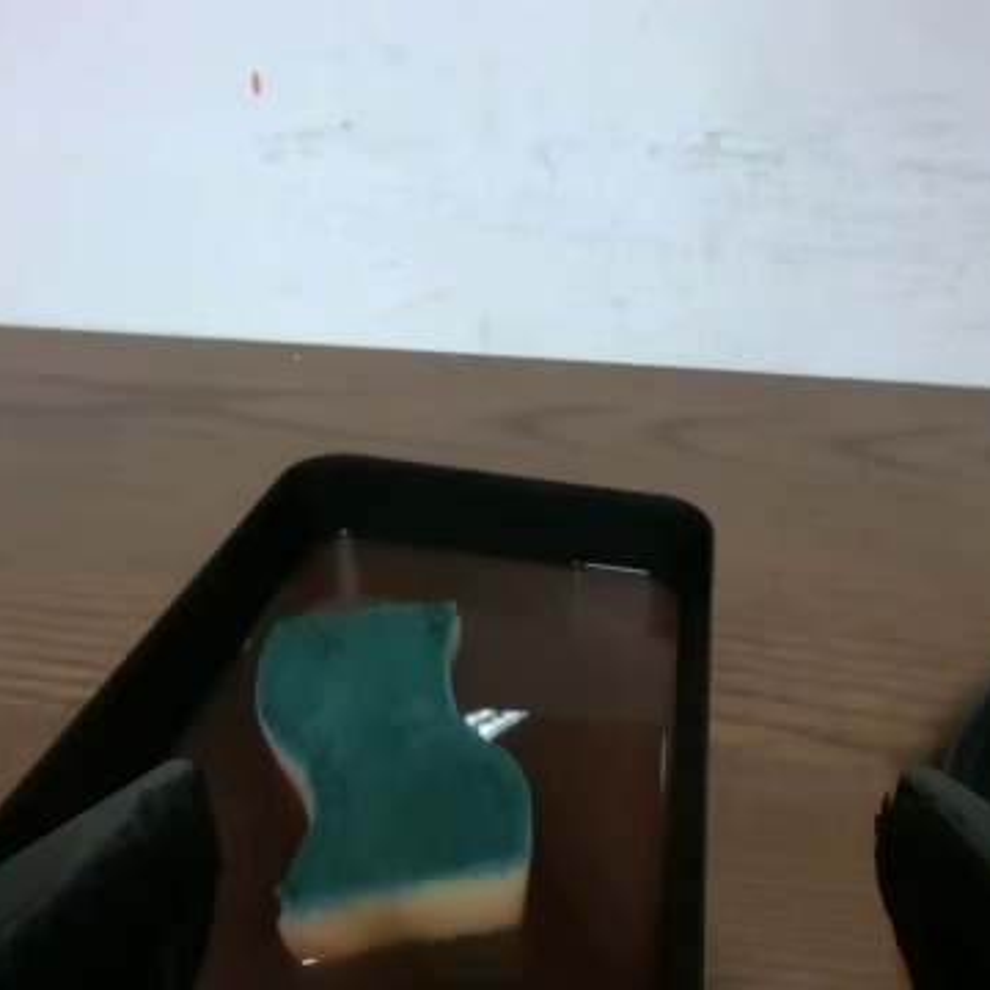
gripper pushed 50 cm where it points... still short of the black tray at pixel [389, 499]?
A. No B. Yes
A.
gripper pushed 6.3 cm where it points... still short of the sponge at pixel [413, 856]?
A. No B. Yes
B.
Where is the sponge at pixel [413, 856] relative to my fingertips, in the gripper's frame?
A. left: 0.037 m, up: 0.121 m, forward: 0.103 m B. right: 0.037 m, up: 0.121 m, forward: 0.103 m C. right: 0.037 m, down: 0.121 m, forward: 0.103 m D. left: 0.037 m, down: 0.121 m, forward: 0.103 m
D.
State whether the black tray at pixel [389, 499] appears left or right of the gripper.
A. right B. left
B.
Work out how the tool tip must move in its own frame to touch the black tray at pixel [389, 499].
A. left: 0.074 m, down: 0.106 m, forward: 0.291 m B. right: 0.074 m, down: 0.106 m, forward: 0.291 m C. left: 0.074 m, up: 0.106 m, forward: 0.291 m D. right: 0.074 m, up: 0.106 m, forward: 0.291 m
A.
